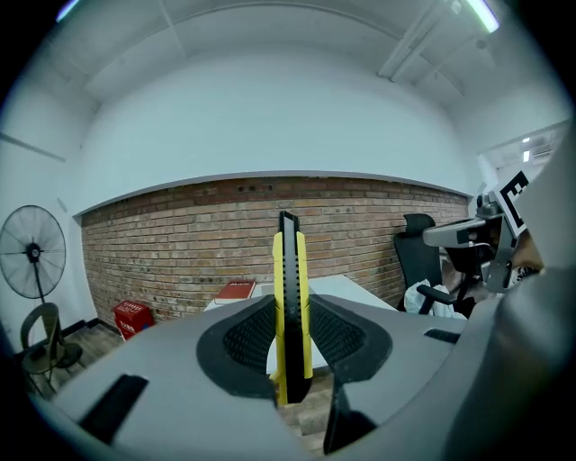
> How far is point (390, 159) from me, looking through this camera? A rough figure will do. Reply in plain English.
It's about 77 cm away.
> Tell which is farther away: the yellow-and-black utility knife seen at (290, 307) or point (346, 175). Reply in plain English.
That's point (346, 175).
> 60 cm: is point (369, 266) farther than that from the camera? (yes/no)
yes
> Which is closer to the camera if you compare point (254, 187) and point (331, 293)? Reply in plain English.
Point (331, 293).
